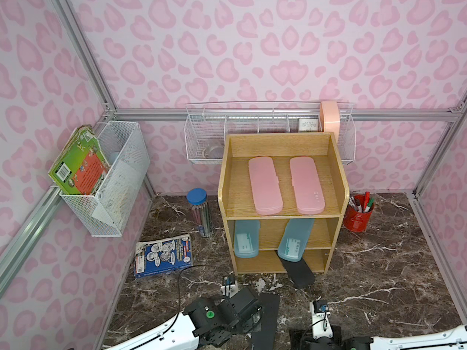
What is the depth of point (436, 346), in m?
0.477
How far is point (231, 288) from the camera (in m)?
0.716
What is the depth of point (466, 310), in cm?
92.5
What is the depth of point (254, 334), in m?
0.835
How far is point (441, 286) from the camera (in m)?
0.949
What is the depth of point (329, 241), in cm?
85.9
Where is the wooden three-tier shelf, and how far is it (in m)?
(283, 198), 0.777 m
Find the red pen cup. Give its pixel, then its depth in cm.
(357, 212), 103.3 cm
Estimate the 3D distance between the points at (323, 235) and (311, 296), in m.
0.216
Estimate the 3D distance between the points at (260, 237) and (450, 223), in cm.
76.0
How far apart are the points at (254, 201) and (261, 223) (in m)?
0.174
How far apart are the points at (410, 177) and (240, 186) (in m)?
0.819
